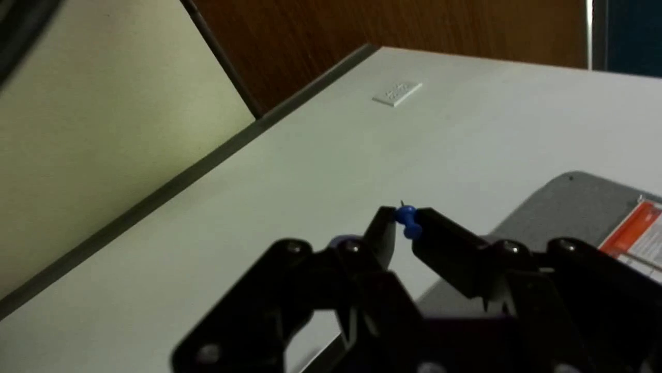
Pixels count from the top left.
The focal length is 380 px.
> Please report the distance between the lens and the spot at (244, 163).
Approximately 125cm.
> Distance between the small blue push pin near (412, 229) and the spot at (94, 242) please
Approximately 140cm.
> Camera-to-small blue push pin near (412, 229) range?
Approximately 16cm.
